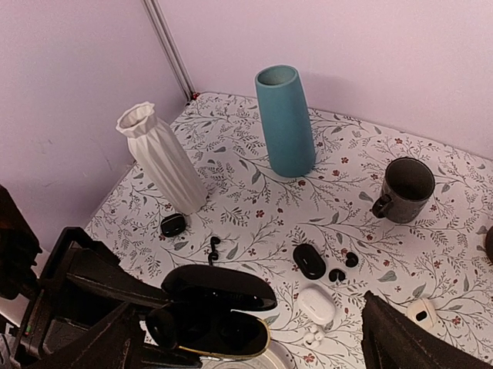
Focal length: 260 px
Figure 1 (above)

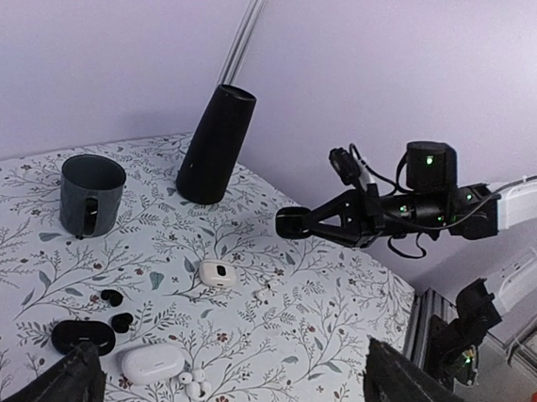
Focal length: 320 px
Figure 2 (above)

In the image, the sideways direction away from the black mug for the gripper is right.
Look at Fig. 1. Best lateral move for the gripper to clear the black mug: left.
